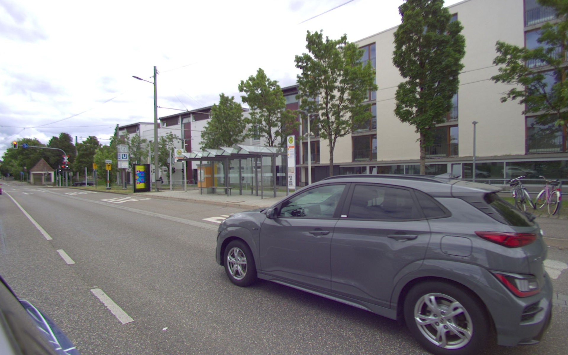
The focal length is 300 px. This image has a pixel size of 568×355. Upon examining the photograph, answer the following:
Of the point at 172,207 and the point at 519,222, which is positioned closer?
the point at 519,222

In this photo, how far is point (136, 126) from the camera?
54706 mm

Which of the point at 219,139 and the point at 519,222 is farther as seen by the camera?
the point at 219,139

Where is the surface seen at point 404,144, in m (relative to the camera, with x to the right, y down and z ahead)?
(10.50, -2.62, 24.77)

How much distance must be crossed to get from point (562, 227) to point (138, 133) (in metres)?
59.1

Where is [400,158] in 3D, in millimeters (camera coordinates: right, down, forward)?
(10262, -1484, 25062)

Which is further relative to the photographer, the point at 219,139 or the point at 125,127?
the point at 125,127

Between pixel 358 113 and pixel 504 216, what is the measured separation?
19.5 meters

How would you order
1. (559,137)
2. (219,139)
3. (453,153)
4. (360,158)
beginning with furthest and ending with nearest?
(219,139) > (360,158) > (453,153) > (559,137)

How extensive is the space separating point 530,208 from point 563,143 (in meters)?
24.9

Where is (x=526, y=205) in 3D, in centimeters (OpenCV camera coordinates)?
(194, 22, 232)

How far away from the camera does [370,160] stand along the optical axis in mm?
27194

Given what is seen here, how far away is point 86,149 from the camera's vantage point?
60.8m

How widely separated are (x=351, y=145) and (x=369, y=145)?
2.74m

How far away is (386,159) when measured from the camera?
26.0 m

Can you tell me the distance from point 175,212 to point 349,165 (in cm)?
1808

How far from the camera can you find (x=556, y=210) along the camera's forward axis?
218cm

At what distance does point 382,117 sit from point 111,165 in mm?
28303

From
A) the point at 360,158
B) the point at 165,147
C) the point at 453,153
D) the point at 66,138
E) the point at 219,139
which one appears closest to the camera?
the point at 453,153

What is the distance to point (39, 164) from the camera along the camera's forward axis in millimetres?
69470

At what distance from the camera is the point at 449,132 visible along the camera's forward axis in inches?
890

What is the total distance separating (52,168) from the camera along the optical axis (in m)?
73.3

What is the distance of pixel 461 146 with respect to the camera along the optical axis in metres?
21.8
